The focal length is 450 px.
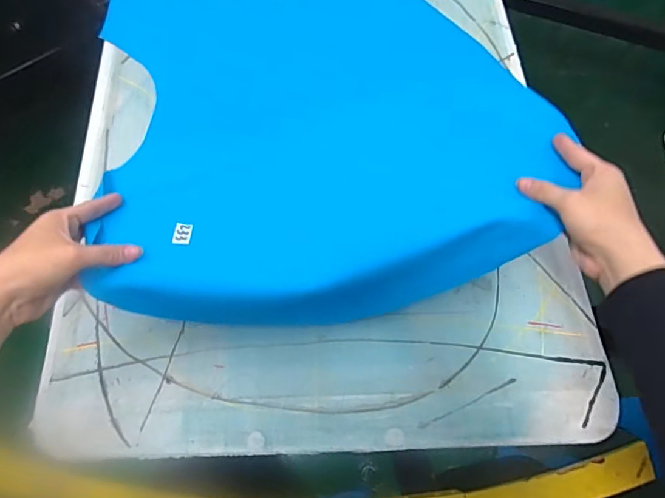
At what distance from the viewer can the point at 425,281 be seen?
1.626ft

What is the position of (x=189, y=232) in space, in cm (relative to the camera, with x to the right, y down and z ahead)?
(-15.1, -1.7, 46.5)

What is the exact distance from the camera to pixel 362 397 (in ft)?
1.587

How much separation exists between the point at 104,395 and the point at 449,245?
39.4 centimetres

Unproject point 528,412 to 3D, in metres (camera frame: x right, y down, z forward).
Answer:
(0.199, 0.167, 0.490)

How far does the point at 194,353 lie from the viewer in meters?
0.491

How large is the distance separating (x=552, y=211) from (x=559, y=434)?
22.7 centimetres

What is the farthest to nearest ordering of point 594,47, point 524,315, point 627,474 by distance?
point 594,47, point 627,474, point 524,315

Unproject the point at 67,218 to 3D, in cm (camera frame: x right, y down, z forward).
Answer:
(-24.4, -2.8, 39.9)

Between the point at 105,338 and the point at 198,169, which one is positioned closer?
the point at 105,338

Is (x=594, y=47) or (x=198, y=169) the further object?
(x=594, y=47)

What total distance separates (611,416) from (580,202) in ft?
0.765

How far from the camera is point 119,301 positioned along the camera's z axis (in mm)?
406

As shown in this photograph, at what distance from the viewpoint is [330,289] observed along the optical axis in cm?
50.3

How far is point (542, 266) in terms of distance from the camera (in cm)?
54.5

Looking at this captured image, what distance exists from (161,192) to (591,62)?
1990 mm

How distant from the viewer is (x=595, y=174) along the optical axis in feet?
1.421

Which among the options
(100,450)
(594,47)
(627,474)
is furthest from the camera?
(594,47)

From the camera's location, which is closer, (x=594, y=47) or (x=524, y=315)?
(x=524, y=315)

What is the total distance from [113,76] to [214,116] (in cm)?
16.5

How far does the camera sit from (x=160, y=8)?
0.678m

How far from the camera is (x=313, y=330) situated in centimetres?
50.4

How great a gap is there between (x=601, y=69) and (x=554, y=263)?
170.3 centimetres
